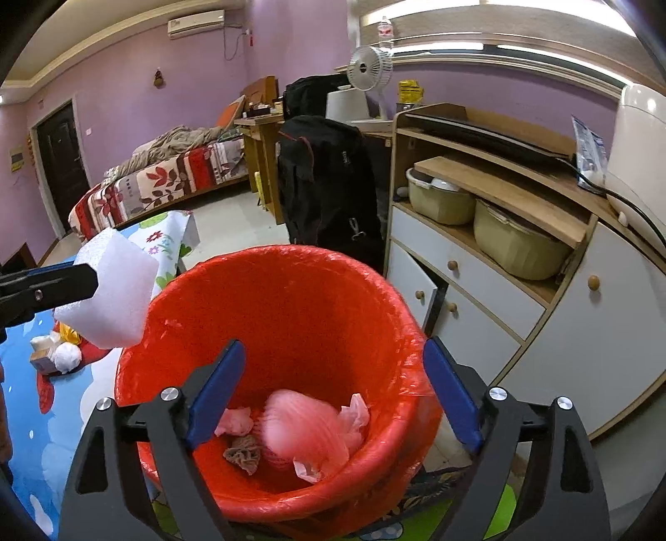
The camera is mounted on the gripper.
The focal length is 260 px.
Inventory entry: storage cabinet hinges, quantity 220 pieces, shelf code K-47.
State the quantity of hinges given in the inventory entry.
The entry lists 220 pieces.
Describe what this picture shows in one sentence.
A gripper reaches over a red-lined bin holding crumpled scraps, in a purple-walled room with a bed, a black backpack, a fan and a wooden cabinet with white doors.
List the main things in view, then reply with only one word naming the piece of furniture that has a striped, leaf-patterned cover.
Bed
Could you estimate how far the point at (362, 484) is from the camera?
About 101 mm
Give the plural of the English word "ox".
Oxen
